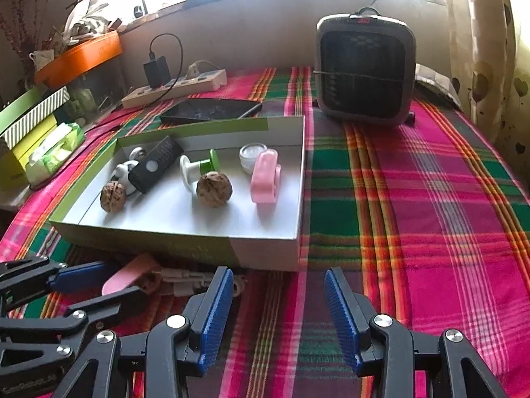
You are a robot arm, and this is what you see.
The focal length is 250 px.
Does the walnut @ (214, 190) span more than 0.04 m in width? no
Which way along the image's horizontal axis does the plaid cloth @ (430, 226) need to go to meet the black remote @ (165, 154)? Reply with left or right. left
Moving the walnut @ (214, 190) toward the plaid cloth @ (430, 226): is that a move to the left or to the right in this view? right
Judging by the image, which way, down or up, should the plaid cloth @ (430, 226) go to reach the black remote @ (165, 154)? up
